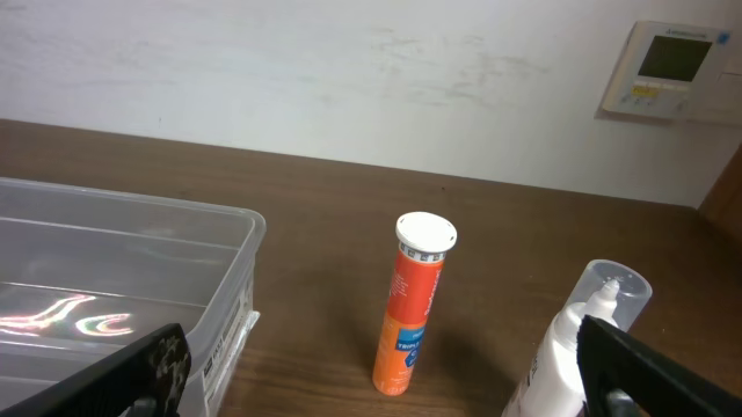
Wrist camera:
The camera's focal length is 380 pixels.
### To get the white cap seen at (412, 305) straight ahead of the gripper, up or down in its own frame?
Down.

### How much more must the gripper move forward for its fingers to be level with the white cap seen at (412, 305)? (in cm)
10.7 centimeters.

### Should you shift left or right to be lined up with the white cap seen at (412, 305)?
Right.

